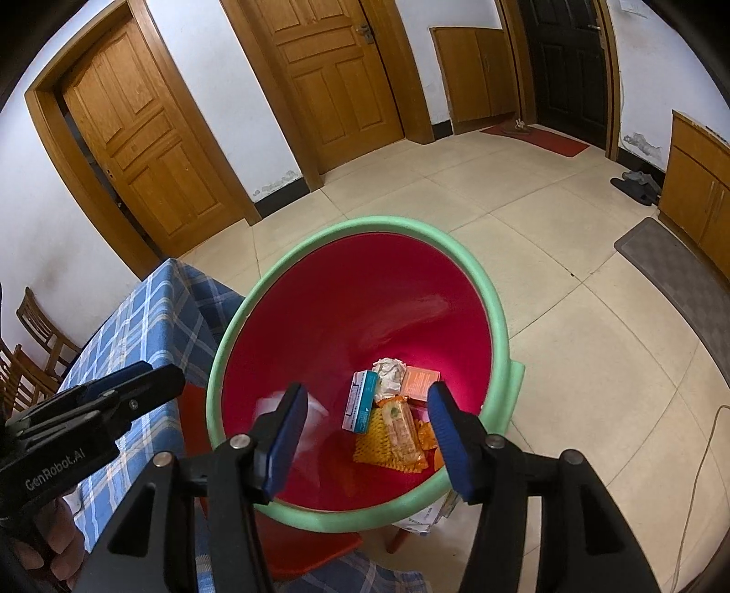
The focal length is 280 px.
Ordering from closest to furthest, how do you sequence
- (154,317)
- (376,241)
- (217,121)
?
(376,241)
(154,317)
(217,121)

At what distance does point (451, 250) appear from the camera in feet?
0.626

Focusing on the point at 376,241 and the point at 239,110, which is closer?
the point at 376,241

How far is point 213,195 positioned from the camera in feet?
5.261

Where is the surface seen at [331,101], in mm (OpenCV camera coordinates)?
(-239, -1475, 1483)

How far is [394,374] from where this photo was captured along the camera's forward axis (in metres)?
0.384

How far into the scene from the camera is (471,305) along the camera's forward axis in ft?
0.680

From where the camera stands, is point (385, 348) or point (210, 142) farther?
point (210, 142)

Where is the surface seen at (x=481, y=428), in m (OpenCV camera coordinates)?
(0.039, 0.037, 0.083)

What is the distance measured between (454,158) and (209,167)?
1556 millimetres

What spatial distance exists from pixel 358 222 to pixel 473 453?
0.697 feet

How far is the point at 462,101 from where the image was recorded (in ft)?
5.029

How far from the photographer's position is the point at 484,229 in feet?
3.297

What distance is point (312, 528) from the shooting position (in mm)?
125

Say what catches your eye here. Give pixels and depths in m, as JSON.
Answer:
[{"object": "flat orange box", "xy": [420, 383], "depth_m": 0.361}, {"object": "orange crinkly snack packet", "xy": [399, 436], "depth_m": 0.336}, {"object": "crumpled paper wad", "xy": [388, 367], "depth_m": 0.391}, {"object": "small white-and-teal carton", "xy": [361, 402], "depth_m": 0.373}]

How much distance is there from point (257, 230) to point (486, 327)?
5.484 ft

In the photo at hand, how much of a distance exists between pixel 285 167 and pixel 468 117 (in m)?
1.433

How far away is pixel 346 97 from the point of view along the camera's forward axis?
1.505 m
